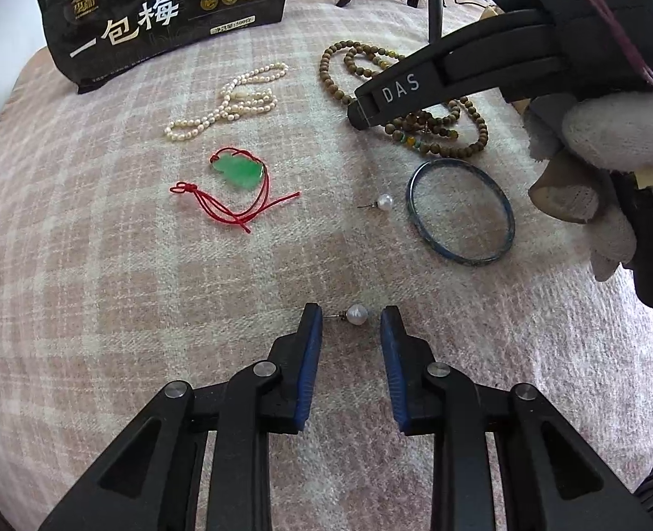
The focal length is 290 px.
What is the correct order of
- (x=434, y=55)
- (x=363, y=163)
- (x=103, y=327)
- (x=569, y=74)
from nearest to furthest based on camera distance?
1. (x=569, y=74)
2. (x=434, y=55)
3. (x=103, y=327)
4. (x=363, y=163)

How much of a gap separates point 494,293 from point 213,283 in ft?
0.458

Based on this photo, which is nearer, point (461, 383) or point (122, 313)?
point (461, 383)

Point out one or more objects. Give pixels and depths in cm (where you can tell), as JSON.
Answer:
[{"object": "pink checked blanket", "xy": [86, 296]}, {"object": "blue bangle", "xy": [459, 212]}, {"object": "pearl earring", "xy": [357, 315], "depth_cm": 12.8}]

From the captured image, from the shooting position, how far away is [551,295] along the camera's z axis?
0.137 meters

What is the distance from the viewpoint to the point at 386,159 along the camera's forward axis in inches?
6.30

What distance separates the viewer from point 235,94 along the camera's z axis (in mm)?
170

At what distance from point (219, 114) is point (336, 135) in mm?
79

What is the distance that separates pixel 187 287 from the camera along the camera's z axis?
127mm

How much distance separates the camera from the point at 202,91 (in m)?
0.173

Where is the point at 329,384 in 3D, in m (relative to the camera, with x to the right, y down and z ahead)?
(0.001, 0.051, 0.118)

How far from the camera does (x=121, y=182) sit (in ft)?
0.468

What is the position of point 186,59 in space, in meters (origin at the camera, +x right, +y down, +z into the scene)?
(-0.129, -0.176, 0.190)

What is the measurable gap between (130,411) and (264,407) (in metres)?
0.092

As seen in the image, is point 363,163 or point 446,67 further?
point 363,163

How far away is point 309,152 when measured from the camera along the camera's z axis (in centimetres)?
15.8

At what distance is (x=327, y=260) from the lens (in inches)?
5.38

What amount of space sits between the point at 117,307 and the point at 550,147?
0.693ft
